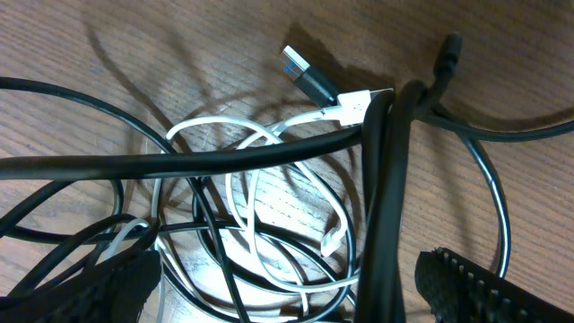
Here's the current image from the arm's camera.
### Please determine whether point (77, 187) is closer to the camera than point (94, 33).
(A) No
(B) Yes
(A) No

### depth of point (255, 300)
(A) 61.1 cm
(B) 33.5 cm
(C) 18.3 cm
(C) 18.3 cm

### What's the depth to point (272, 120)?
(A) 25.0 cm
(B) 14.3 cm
(B) 14.3 cm

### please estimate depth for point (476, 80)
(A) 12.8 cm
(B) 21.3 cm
(A) 12.8 cm

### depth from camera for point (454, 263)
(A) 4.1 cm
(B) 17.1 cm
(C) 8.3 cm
(C) 8.3 cm

